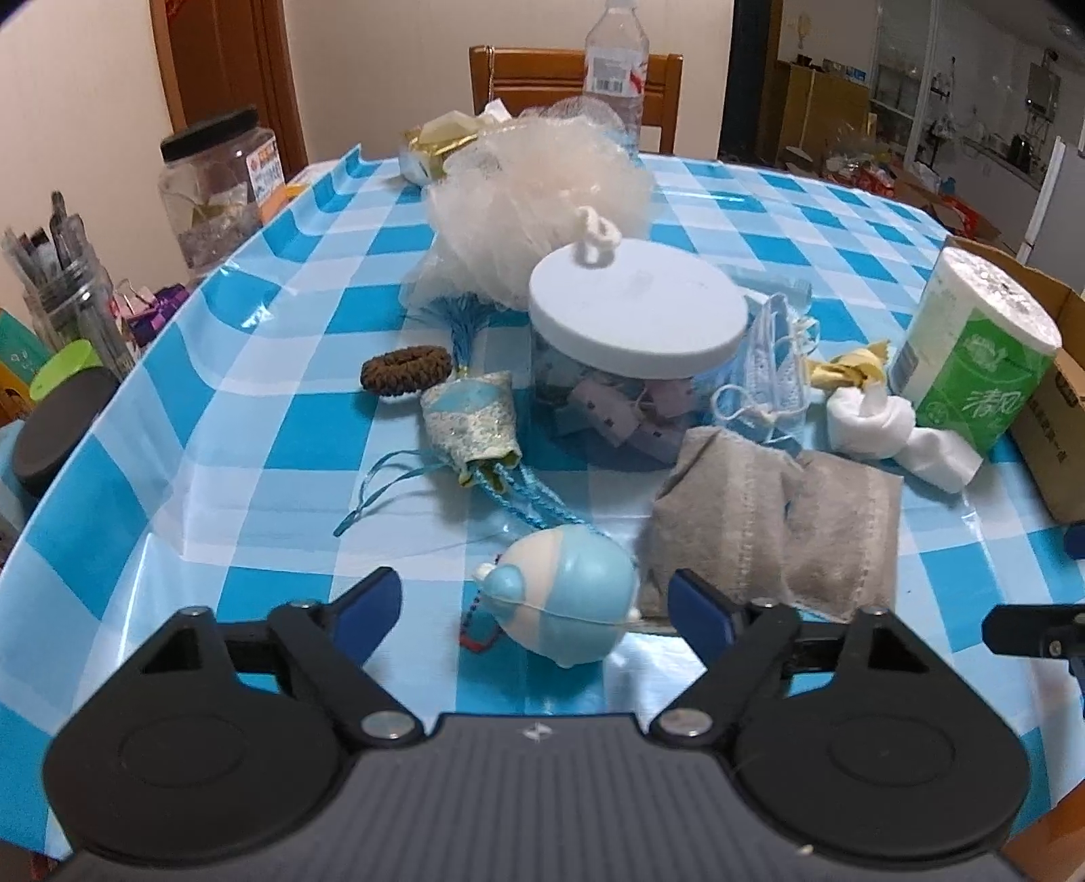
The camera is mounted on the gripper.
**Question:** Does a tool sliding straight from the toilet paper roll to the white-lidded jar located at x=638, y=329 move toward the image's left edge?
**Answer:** yes

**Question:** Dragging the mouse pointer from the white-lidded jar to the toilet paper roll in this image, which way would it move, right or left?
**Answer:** right

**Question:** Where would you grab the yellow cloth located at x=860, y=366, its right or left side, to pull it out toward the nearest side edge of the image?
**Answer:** right

